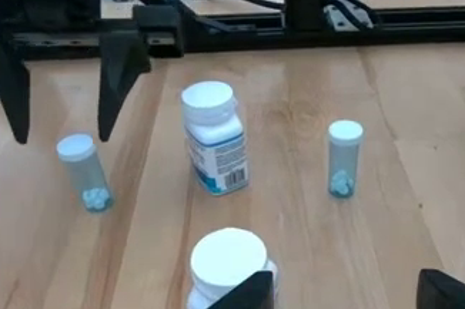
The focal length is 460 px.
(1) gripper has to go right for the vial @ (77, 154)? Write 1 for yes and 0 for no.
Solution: 0
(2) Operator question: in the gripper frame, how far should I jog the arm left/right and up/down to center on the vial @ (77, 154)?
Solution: Left by 17.6 centimetres; down by 2.6 centimetres.
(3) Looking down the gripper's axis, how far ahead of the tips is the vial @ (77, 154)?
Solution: 23.6 centimetres.
